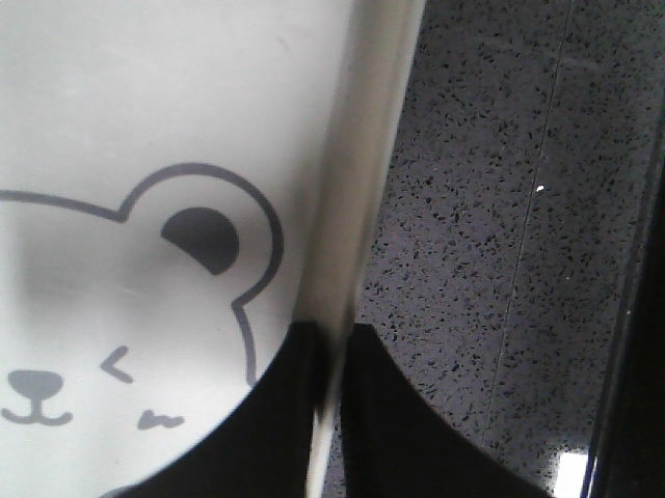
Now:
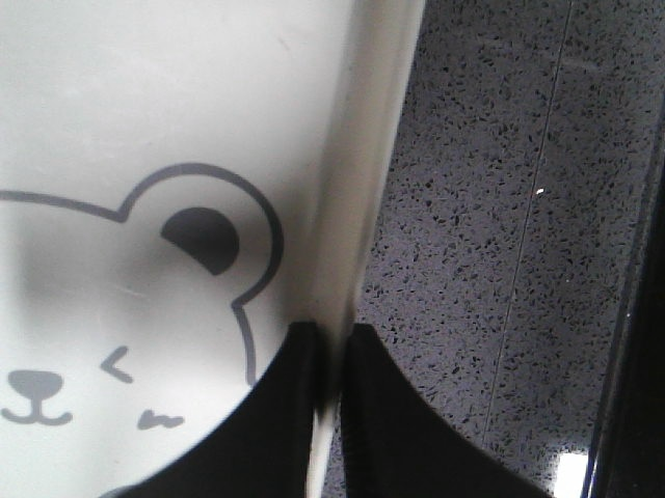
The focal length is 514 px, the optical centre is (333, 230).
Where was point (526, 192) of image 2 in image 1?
[526, 189]
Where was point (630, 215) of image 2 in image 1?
[630, 212]
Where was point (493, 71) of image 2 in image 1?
[493, 67]
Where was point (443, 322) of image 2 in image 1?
[442, 319]
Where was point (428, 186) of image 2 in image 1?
[428, 183]
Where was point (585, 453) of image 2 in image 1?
[585, 452]
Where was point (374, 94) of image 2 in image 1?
[374, 88]
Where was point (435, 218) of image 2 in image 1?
[435, 215]
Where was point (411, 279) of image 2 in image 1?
[411, 276]
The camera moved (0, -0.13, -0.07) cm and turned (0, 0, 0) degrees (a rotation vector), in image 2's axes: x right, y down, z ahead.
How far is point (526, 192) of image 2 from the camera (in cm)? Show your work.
Match in image 1: (526, 189)
Lens distortion: small
Without the rotation = (526, 189) rotated by (0, 0, 0) degrees = (526, 189)
Shift in y = 189 - 192 = -3 px, too small to triangulate
Depth: about 24.1 cm
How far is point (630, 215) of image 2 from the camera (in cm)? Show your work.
Match in image 1: (630, 212)
Lens distortion: small
Without the rotation = (630, 212) rotated by (0, 0, 0) degrees = (630, 212)
Shift in y = 212 - 215 = -3 px, too small to triangulate
Depth: about 24.6 cm
